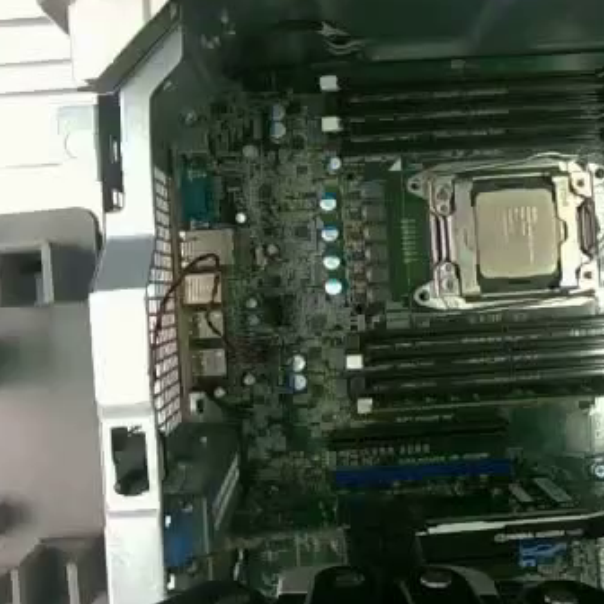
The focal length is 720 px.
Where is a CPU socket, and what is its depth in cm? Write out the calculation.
Pixel: (509, 222)
Edge pixels: (431, 237), (596, 228)
Apparent size = sqrt((596 - 431)^2 + (237 - 228)^2) = 165 px
Actual size: about 8.3 cm
Depth = focal length * actual size / apparent size = 720 * 8.3 / 165 = 36.2 cm
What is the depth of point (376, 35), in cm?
33.0
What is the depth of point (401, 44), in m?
0.352
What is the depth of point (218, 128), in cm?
35.9
